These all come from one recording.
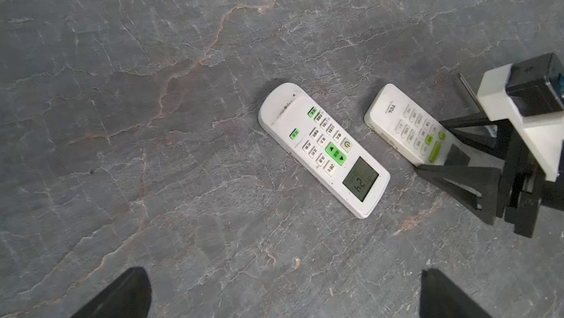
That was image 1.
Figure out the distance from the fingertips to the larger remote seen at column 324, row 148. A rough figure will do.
Something like 19 cm.
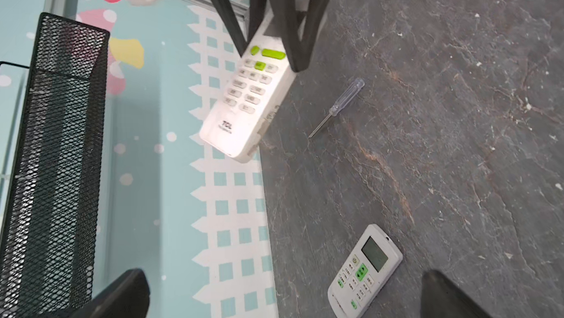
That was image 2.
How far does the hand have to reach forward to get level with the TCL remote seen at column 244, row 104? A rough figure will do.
Approx. 14 cm.
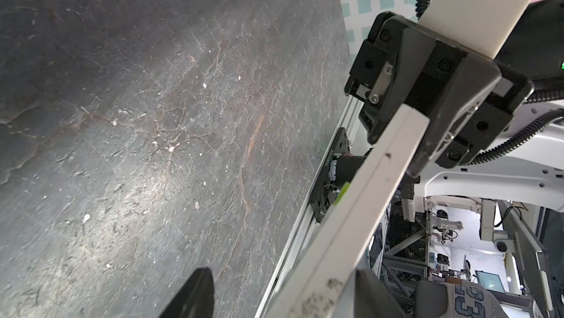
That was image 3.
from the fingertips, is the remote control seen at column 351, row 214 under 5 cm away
Yes
